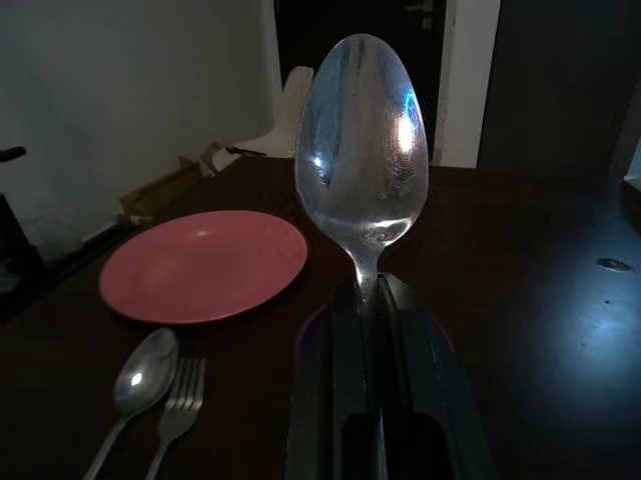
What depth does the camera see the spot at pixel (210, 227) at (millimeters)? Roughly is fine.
495 mm.
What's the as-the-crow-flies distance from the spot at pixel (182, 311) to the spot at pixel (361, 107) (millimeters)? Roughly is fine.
292 mm.
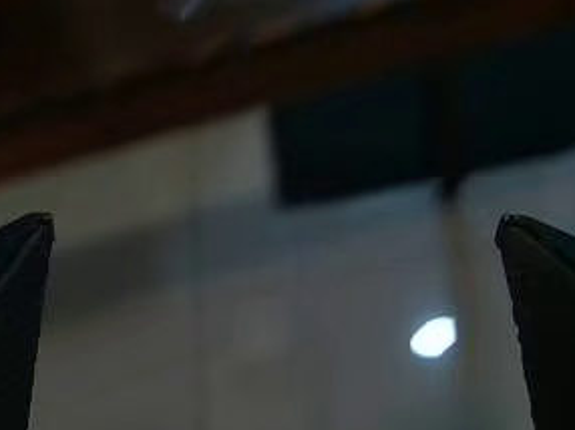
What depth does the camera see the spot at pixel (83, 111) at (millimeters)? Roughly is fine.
603 mm.
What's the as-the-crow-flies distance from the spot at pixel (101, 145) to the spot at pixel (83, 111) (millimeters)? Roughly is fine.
36 mm.
